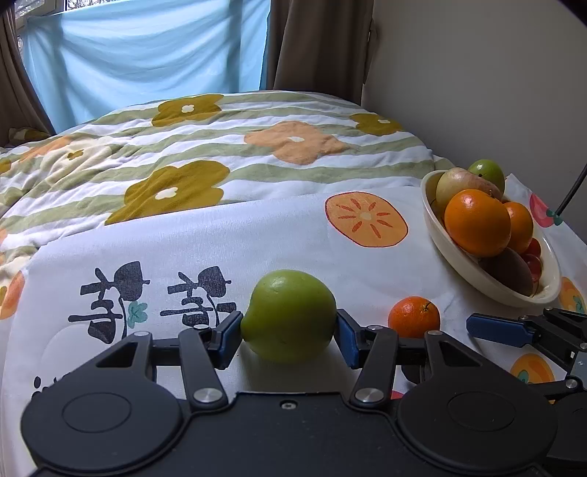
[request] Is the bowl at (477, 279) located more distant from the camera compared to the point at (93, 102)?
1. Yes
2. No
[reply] 2
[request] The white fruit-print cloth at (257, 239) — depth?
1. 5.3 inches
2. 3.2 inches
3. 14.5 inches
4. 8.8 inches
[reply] 4
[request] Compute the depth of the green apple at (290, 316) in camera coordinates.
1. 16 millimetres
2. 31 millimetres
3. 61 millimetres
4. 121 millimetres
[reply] 4
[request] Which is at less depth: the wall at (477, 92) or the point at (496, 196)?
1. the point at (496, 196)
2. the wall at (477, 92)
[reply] 1
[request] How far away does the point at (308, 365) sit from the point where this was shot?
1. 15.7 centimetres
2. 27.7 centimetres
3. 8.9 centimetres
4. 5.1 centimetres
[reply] 1
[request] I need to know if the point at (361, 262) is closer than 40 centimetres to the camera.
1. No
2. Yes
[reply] 2
